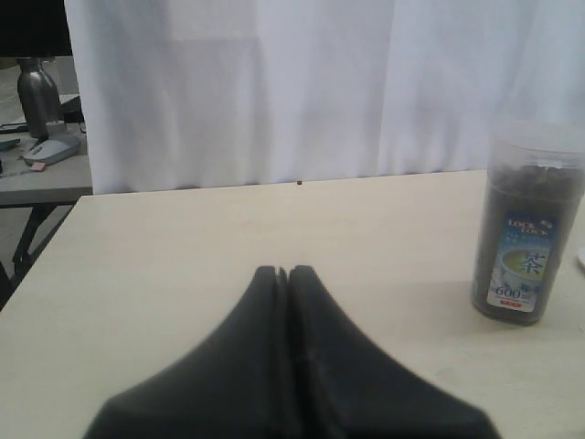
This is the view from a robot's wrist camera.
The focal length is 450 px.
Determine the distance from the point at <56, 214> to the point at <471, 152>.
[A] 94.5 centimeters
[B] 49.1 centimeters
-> [A] 94.5 centimeters
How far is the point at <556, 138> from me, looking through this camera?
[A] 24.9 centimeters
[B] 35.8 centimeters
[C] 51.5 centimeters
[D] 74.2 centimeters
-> [B] 35.8 centimeters
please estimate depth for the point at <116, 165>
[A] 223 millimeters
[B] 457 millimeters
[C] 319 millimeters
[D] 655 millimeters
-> [D] 655 millimeters
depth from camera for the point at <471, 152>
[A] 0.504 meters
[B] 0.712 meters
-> [B] 0.712 meters
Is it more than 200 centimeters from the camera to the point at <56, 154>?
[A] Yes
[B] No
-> [B] No
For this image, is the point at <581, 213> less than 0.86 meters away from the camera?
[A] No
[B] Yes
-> [B] Yes
